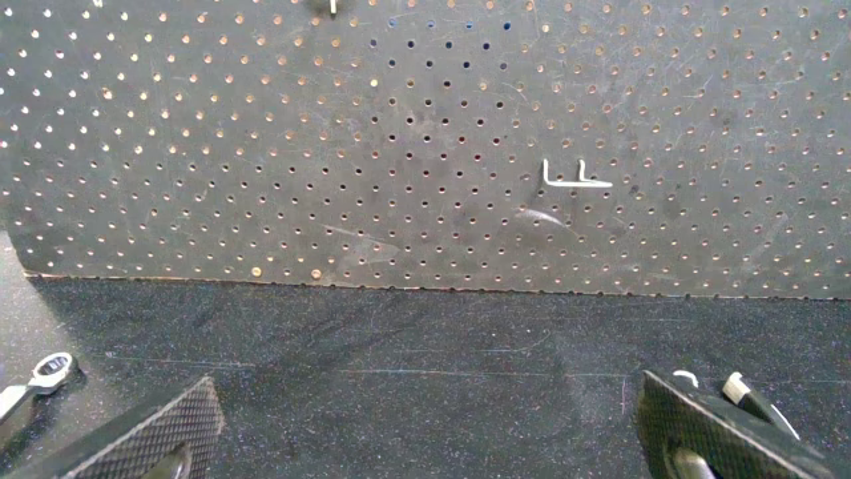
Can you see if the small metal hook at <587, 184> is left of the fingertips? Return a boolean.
false
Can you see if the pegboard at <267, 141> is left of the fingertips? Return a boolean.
true
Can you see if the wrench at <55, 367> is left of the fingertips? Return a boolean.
true
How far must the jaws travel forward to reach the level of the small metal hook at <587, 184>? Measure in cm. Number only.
25.3
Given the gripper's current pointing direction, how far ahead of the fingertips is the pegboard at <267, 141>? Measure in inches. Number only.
9.7
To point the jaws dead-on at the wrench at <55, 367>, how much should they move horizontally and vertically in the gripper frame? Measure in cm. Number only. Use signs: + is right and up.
(-25.6, -13.3)
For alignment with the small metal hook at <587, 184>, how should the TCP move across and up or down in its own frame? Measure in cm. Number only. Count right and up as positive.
(11.5, -3.5)
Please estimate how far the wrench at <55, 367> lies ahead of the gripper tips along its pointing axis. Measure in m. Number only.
0.135
